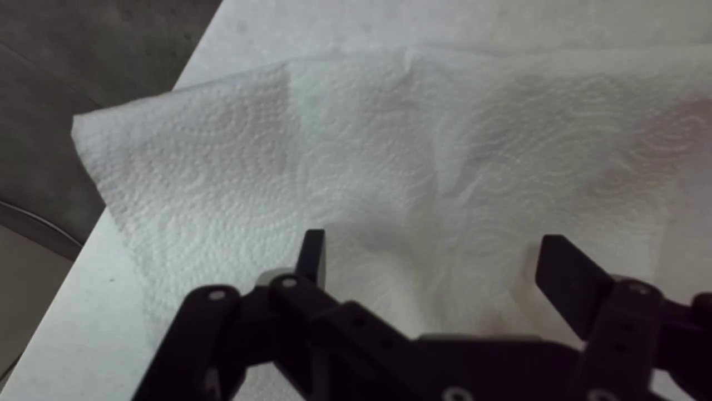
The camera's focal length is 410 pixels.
[request] Please report the distance between the lens and point x=313, y=58.
A. 30.6 cm
B. 65.3 cm
C. 14.3 cm
[reply] C.
[request] Depth to point x=393, y=44, please.
A. 14.2 cm
B. 21.6 cm
[reply] A.
[request] How distant is point x=393, y=44 from point x=448, y=98?
A. 2.8 cm
B. 4.2 cm
[reply] A.
[request] Could you estimate how far point x=16, y=170 is from the camera?
A. 110.8 cm
B. 235.9 cm
[reply] A.
[request] how far away is point x=105, y=279 from the camera in this shot
A. 10.6 cm
B. 18.7 cm
[reply] B.
[request] How far away from the viewer does point x=189, y=136 sit?
A. 7.1 cm
B. 13.9 cm
[reply] B.
